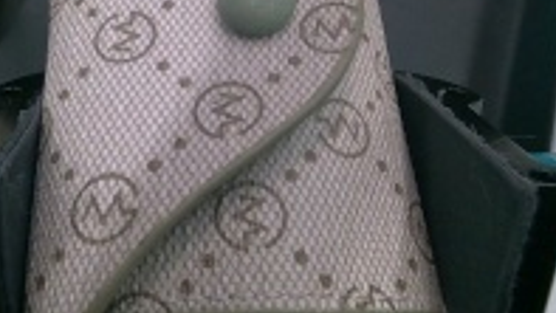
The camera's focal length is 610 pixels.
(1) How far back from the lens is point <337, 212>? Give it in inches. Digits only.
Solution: 3.2
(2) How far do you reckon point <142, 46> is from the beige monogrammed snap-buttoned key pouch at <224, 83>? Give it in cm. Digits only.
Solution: 1.3
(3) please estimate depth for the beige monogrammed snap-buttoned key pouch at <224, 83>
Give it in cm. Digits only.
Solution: 8.0
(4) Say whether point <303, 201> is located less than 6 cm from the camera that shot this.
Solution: No.
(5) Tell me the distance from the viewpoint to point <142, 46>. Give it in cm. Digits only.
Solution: 8.2
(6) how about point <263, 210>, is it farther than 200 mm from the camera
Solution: No.
